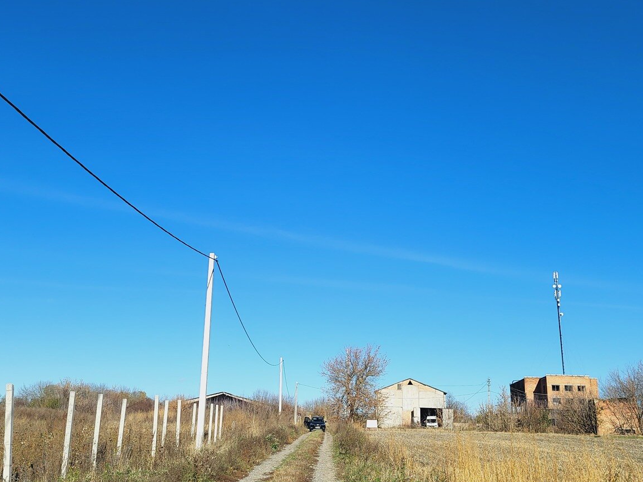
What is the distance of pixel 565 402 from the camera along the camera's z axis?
59.8 m

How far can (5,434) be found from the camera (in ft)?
31.2

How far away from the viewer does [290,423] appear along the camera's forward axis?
56.4 m

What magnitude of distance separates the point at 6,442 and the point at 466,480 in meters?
9.08

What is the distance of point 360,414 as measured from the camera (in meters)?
78.5

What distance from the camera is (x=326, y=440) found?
44275mm

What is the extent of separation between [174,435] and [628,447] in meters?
29.0

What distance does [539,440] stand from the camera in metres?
39.8

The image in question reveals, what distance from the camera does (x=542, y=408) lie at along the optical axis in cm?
5562

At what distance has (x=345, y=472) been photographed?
767 inches

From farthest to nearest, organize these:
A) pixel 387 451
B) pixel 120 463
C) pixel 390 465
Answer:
pixel 387 451, pixel 390 465, pixel 120 463

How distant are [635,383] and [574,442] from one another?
40.8 meters

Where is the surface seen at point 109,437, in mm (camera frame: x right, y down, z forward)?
(-5930, 5519, 16467)

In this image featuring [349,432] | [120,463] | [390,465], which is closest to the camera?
[120,463]

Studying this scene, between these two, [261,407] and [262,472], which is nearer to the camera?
[262,472]

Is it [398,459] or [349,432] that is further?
[349,432]

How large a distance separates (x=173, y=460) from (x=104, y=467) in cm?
234

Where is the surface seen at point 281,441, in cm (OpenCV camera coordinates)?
(-250, 1247, 3642)

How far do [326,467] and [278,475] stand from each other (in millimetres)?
5883

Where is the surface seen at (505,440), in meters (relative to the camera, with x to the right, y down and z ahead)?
(4.62, 5.01, 14.67)

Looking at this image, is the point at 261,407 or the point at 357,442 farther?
the point at 261,407

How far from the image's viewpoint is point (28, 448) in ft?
43.4

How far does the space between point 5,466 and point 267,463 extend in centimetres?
1398
